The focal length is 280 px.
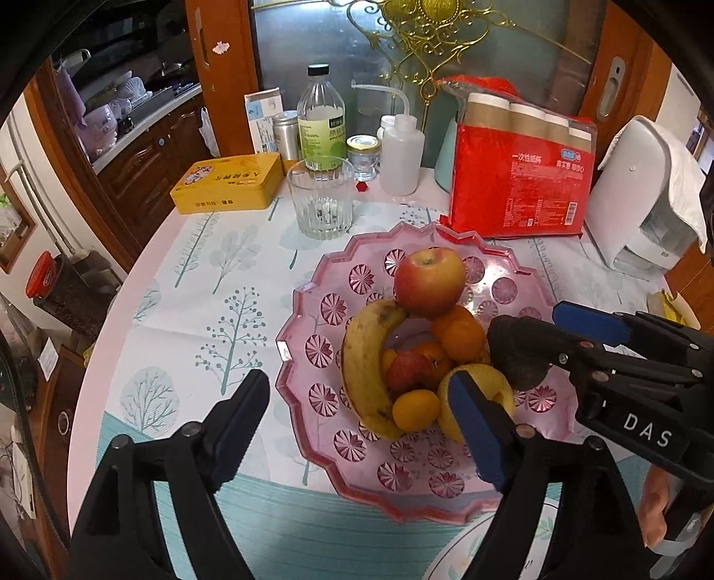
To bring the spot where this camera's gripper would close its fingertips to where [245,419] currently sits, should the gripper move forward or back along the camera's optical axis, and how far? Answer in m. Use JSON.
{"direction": "back", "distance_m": 0.047}

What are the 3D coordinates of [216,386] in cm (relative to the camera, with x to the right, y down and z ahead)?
(-14.6, 8.8, 25.3)

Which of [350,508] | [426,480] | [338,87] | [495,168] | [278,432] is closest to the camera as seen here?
[426,480]

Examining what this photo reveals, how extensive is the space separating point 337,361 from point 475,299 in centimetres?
16.4

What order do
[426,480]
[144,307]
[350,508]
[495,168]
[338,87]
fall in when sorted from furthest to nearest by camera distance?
[338,87] → [144,307] → [495,168] → [350,508] → [426,480]

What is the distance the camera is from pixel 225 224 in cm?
37.9

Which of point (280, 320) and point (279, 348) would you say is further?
point (280, 320)

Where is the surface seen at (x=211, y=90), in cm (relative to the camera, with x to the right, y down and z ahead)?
(-28.2, -41.4, 36.0)

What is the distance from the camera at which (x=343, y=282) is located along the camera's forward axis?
0.857ft

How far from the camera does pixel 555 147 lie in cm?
25.7

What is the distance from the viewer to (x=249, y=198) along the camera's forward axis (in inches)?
14.79

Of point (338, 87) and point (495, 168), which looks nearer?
point (495, 168)

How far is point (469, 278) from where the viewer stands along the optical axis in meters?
0.28

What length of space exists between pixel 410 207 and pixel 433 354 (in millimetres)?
251

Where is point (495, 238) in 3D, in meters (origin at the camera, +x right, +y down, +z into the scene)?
(0.210, -0.096, 0.367)

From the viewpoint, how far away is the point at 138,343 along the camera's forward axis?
27.2 cm

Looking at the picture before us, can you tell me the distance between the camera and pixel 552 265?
0.35m

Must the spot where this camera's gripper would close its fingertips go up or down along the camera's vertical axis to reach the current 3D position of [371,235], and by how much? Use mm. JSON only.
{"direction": "up", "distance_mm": 101}

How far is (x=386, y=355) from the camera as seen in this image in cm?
22.6

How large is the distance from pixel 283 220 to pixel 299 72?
288mm

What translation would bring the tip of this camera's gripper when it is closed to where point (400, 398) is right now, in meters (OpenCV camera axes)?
(0.034, 0.037, 0.065)

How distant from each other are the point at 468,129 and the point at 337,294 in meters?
0.25

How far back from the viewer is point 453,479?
0.565 ft

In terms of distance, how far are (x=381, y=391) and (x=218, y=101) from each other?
575 millimetres

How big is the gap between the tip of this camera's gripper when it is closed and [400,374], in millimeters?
87

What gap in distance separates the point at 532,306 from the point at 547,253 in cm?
18.6
